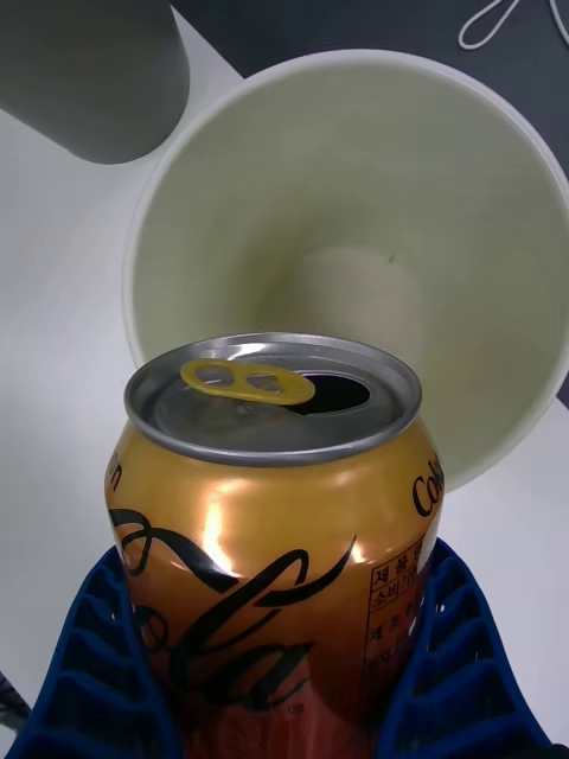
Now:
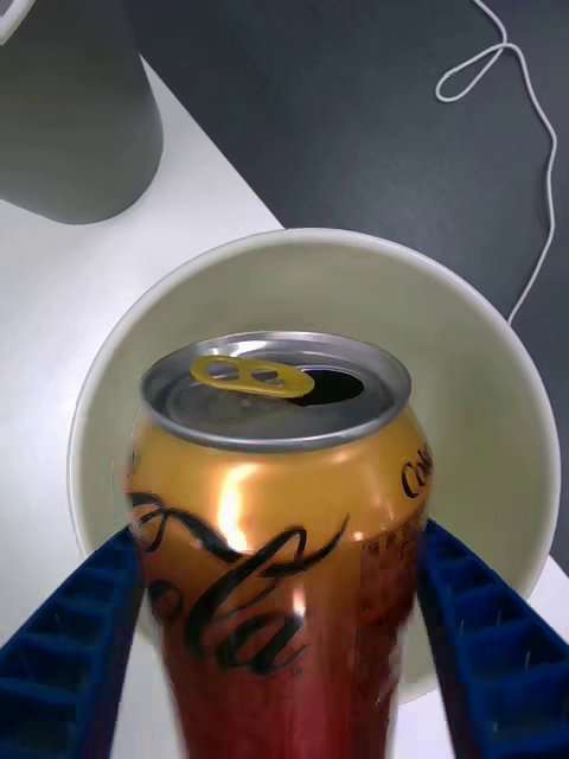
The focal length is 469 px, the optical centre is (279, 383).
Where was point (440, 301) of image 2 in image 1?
[456, 117]
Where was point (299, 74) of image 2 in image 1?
[318, 41]
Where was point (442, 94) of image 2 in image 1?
[465, 41]
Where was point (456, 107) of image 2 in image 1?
[482, 53]
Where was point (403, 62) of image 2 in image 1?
[423, 15]
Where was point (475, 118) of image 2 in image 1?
[503, 61]
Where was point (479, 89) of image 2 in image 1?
[505, 31]
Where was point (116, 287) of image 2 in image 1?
hidden
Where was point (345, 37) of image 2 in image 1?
out of view
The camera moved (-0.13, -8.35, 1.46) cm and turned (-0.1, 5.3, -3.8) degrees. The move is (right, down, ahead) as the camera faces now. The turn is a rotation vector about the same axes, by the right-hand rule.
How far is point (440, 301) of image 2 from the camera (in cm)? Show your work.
Match in image 1: (456, 117)
Lens distortion: small
With the camera's turn undone = (456, 117) rotated by (0.1, -5.3, 3.8) degrees = (425, 135)
Shift in y = 135 - 301 = -166 px
Pixels from centre = 135 - 383 = -248 px
Depth = (focal length * move down - pixels from centre * move ahead) / shift = (469 * (-8.35) - (-248) * 1.46) / (-166) = (-3916.15 - (-362.08)) / (-166) = -3554.07 / (-166) = 21.4 cm
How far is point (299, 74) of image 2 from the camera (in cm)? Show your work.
Match in image 1: (318, 41)
Lens distortion: too large to triangulate
Depth ~ 109.2 cm
